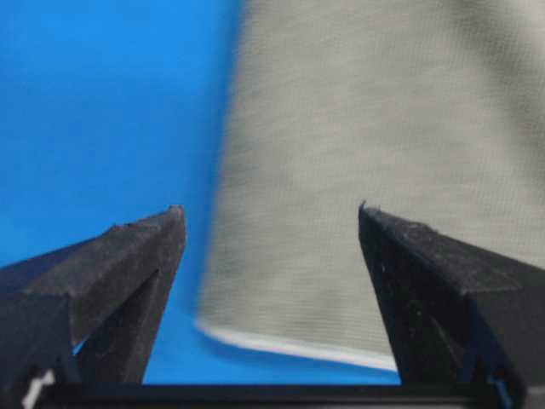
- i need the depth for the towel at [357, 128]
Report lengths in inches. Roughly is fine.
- 8 inches
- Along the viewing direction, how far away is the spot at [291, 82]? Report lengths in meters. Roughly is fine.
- 0.21 meters
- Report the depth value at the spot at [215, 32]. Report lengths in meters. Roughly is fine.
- 0.20 meters
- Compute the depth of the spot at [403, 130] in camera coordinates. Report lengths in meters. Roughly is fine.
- 0.21 meters
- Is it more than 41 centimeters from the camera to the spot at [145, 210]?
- no
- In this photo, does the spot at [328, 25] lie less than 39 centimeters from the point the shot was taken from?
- yes
